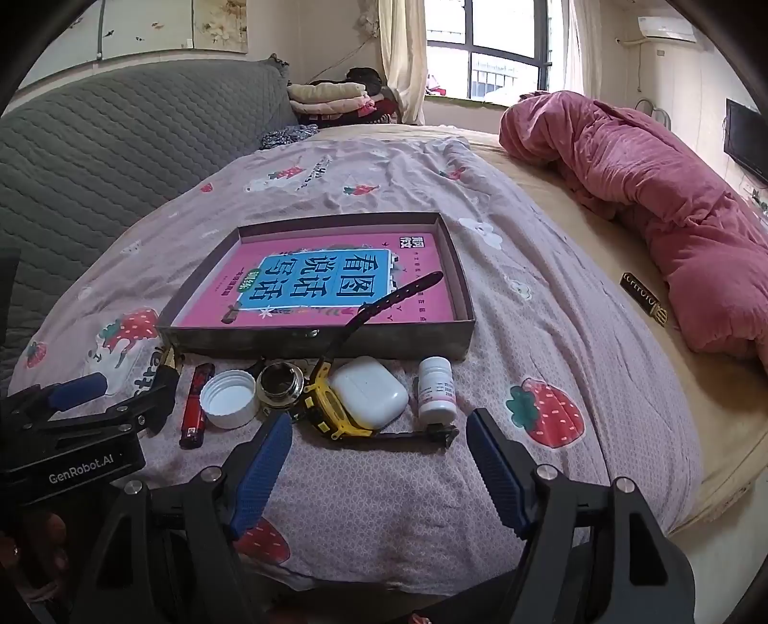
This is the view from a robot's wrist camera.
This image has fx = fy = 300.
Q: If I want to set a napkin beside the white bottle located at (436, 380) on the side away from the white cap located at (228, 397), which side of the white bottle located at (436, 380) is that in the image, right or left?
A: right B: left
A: A
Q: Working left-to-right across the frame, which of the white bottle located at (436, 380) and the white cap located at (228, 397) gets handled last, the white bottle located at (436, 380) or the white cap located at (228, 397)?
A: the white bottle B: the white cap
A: A
